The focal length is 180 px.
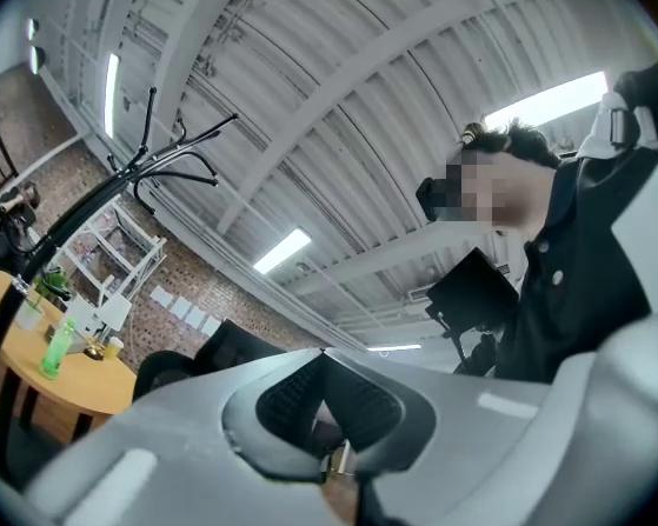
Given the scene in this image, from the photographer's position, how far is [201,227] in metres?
2.371

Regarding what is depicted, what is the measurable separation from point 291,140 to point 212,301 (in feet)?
8.523

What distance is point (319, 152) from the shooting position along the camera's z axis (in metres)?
1.643

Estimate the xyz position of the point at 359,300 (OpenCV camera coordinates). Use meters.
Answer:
(0.588, 0.723, 3.369)

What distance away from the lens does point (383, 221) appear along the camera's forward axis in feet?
6.756

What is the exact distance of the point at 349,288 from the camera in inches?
125.00

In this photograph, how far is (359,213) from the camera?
2.052m

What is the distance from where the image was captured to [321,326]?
12.223 feet

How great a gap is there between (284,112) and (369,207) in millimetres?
1350

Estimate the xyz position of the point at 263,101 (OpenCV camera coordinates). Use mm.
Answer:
(-634, -1613, 1331)

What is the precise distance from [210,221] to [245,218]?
913 millimetres

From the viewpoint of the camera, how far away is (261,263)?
225.3 cm

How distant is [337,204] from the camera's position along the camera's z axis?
80.17 inches

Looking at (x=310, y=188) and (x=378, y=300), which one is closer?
(x=310, y=188)

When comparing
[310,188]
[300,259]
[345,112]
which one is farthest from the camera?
[300,259]

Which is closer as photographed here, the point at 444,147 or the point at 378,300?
the point at 444,147

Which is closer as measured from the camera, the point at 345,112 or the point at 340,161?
the point at 345,112

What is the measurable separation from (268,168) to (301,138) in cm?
46.0

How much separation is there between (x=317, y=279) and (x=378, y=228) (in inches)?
53.54

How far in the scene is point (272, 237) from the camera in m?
2.696

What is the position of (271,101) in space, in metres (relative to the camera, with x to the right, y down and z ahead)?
(-0.543, -1.586, 1.325)

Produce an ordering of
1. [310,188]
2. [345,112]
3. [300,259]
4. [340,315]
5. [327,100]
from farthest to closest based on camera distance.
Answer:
1. [340,315]
2. [300,259]
3. [310,188]
4. [345,112]
5. [327,100]

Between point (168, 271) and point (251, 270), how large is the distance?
133.7 cm
